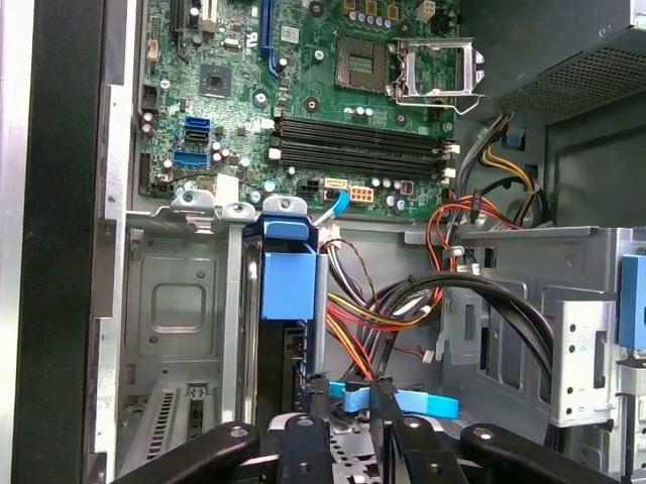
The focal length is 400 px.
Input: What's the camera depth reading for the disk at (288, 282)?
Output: Approx. 16 centimetres.
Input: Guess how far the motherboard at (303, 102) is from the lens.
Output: Approx. 31 centimetres.
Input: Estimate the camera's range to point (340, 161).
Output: Approx. 31 centimetres.
